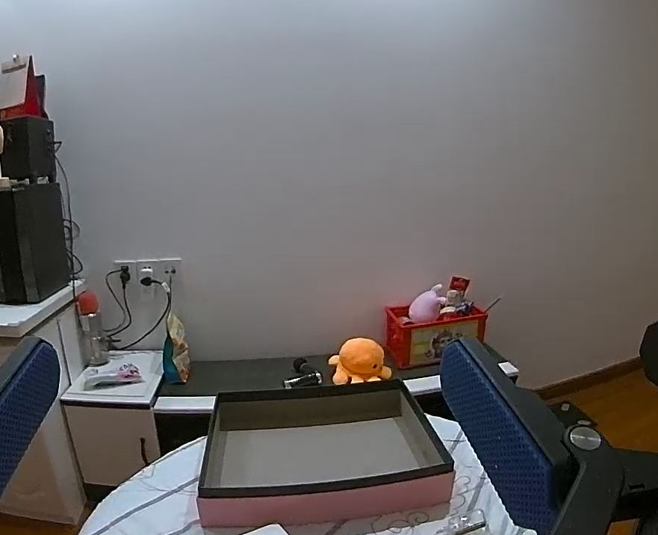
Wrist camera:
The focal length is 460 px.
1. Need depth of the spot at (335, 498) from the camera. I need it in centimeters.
The camera is 44.3 cm from the spot at (335, 498).
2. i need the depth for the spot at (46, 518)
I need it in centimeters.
Close to 114.1 cm.
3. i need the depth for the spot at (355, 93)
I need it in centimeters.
It's 152.8 cm away.
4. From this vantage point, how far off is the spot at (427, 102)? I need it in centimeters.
It's about 157.5 cm away.
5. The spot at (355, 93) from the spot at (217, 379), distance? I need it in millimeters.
Close to 1089 mm.
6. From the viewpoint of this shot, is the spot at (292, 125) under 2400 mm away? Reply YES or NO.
YES
